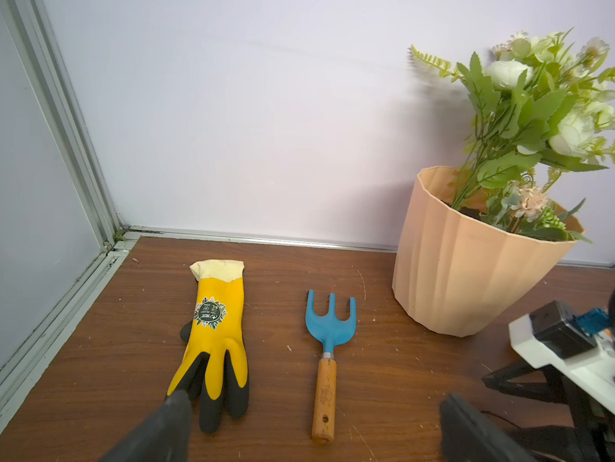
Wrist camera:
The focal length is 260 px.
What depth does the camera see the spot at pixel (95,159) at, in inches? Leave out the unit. 17.2
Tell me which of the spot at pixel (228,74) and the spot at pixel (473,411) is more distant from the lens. spot at pixel (228,74)
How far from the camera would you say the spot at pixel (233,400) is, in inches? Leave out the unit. 10.0
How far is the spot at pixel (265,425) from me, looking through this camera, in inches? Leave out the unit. 10.0
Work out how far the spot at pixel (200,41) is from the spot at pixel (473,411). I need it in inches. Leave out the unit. 18.0
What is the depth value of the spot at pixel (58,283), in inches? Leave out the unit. 15.1
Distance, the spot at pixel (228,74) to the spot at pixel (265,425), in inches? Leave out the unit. 16.7
